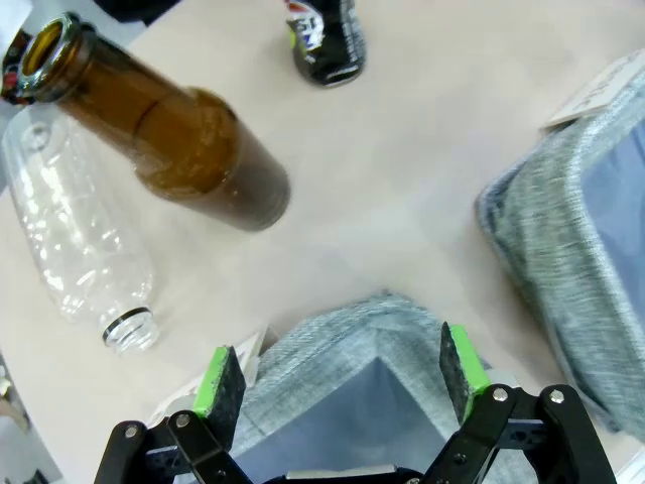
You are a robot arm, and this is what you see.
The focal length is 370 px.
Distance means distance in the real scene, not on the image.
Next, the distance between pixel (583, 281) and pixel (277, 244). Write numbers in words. Nineteen centimetres
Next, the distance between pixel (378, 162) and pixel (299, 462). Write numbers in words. Twenty-two centimetres
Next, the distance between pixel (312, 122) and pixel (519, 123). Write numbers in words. Fifteen centimetres
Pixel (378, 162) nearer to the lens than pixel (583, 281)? No
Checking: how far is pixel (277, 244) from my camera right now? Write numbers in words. Twenty-five centimetres
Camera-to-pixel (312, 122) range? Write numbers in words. Twenty-six centimetres
